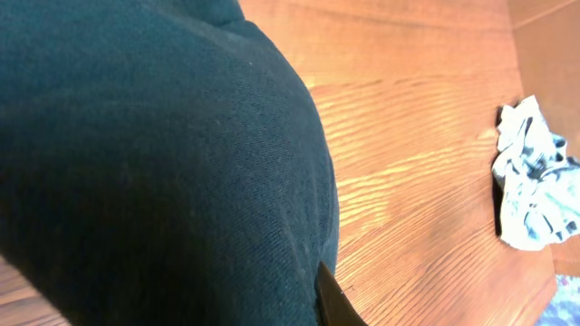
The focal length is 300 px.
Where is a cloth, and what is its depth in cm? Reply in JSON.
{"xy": [536, 175], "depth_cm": 56.3}
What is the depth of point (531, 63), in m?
0.67
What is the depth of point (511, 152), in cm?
59.5
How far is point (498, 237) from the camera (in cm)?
57.0
